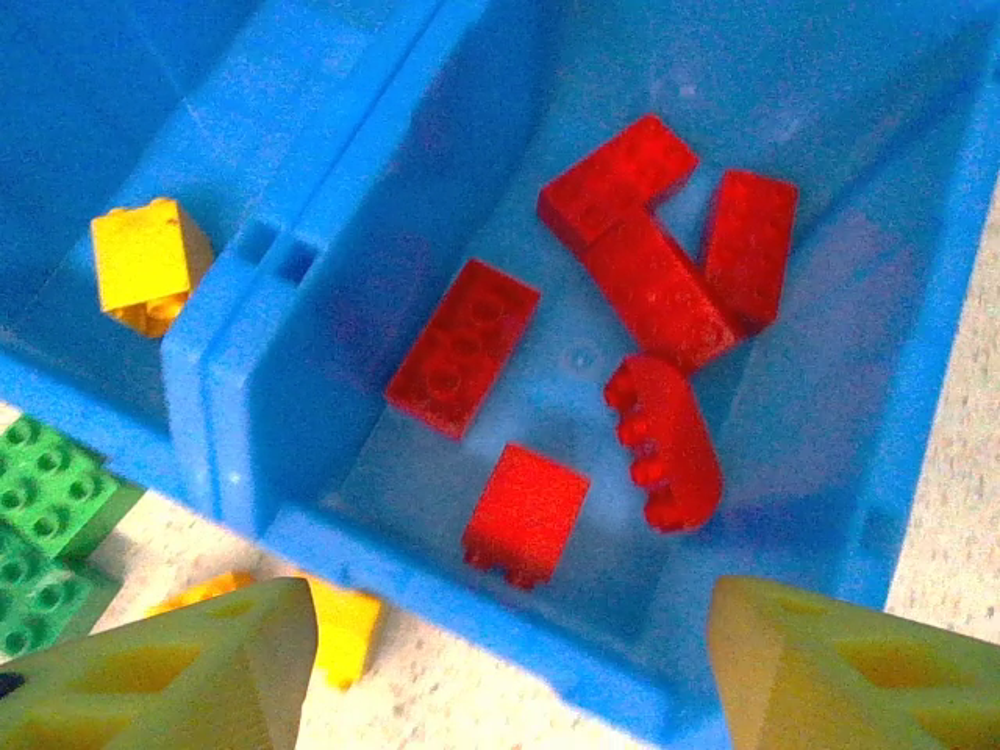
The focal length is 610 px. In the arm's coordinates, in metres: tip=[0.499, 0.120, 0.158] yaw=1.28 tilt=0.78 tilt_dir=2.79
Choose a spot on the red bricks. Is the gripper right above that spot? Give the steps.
Red bricks: at (469, 346)
Spot straight below the gripper: (493, 596)
Error right in the picture ≈ -0.008 m
Error up in the picture ≈ 0.089 m
Picture right, in the arm's axes = (cos(yaw), sin(yaw)) = (cos(1.28), sin(1.28)) = (0.287, 0.958)
Picture up, in the arm's axes = (-sin(yaw), cos(yaw)) = (-0.958, 0.287)
Move = error right × picture right + error up × picture up = -0.008 × (0.287, 0.958) + 0.089 × (-0.958, 0.287) = (-0.088, 0.018) m
New position = tip + move = (0.499, 0.120) + (-0.088, 0.018) = (0.411, 0.138) m
Distance to move = √((-0.088)² + 0.018²) = 0.090 m
Lined up (within 0.02 m)? 0.090 ≥ 0.02, so no
